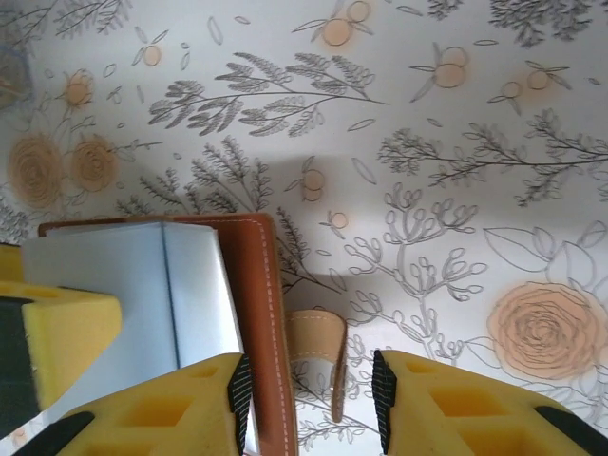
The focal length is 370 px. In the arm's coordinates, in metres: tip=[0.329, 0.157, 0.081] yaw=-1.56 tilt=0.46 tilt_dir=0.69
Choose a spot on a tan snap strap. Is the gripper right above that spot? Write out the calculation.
Tan snap strap: pixel (318, 347)
Where the gripper would land: (358, 296)
Error right in the picture ≈ -0.017 m
Error up in the picture ≈ -0.023 m
Picture right, in the arm's axes = (cos(yaw), sin(yaw)) = (cos(-1.56), sin(-1.56)) = (0.011, -1.000)
Picture up, in the arm's axes = (-sin(yaw), cos(yaw)) = (1.000, 0.011)
Move = error right * picture right + error up * picture up = -0.017 * (0.011, -1.000) + (-0.023) * (1.000, 0.011) = (-0.023, 0.017) m
Target = tip + move = (0.329, 0.157) + (-0.023, 0.017) = (0.306, 0.174) m
Length of the move = sqrt((-0.023)^2 + 0.017^2) = 0.029 m
Lined up (within 0.02 m)? 0.029 >= 0.02, so no
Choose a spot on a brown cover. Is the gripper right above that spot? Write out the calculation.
Brown cover: pixel (256, 313)
Where the gripper would land: (358, 296)
Error right in the picture ≈ -0.032 m
Error up in the picture ≈ 0.000 m
Picture right, in the arm's axes = (cos(yaw), sin(yaw)) = (cos(-1.56), sin(-1.56)) = (0.011, -1.000)
Picture up, in the arm's axes = (-sin(yaw), cos(yaw)) = (1.000, 0.011)
Move = error right * picture right + error up * picture up = -0.032 * (0.011, -1.000) + 0.000 * (1.000, 0.011) = (0.000, 0.032) m
Target = tip + move = (0.329, 0.157) + (0.000, 0.032) = (0.329, 0.189) m
Length of the move = sqrt(0.000^2 + 0.032^2) = 0.032 m
Lined up (within 0.02 m)? 0.032 >= 0.02, so no
